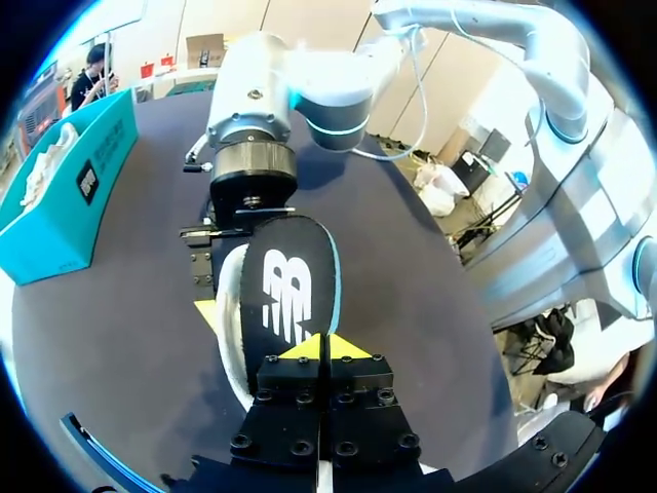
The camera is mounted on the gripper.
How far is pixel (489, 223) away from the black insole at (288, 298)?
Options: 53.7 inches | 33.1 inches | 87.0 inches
53.7 inches
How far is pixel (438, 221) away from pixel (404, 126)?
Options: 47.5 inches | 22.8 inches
47.5 inches
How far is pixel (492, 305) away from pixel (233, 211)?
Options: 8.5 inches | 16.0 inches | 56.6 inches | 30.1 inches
30.1 inches
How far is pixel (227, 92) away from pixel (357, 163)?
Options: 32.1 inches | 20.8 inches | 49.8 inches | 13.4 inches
13.4 inches
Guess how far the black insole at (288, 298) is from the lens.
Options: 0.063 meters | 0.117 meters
0.117 meters
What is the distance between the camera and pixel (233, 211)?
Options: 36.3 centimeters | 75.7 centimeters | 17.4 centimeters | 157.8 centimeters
17.4 centimeters
